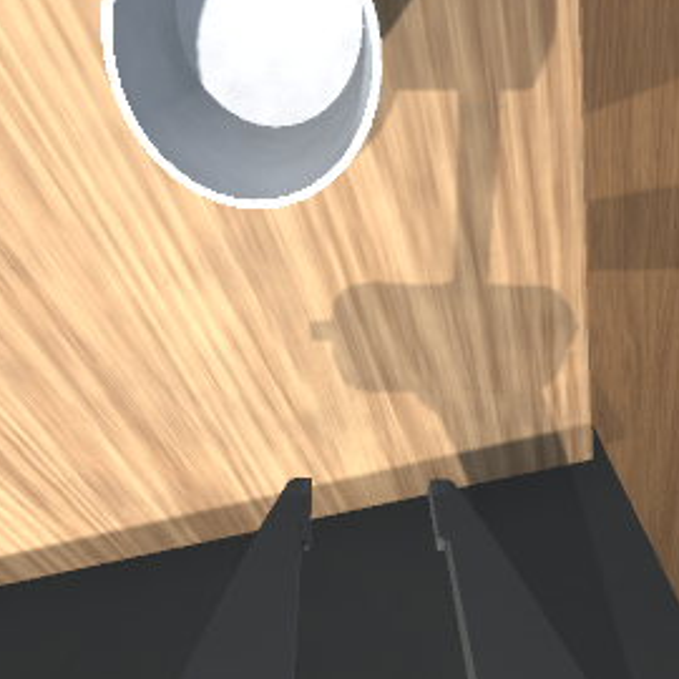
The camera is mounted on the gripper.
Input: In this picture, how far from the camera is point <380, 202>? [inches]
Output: 13.1
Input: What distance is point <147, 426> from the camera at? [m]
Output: 0.417
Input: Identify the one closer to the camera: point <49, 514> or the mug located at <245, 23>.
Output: mug located at <245, 23>
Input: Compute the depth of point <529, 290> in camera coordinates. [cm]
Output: 36.0
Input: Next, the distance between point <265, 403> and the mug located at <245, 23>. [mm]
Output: 219
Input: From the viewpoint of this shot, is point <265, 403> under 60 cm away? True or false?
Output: true
